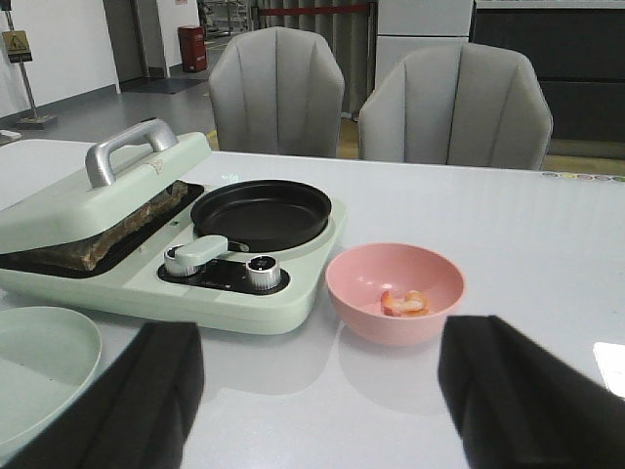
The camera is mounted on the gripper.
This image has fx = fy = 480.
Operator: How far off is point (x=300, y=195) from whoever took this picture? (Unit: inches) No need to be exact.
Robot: It's 24 in away.
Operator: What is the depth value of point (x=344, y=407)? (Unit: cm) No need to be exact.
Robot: Looks like 40 cm.
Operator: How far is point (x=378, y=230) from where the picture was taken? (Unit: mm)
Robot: 677 mm.
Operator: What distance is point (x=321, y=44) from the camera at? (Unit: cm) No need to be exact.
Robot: About 173 cm from the camera.
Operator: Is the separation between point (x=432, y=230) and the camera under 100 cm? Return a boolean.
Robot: True
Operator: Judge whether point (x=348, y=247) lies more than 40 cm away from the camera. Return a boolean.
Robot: True
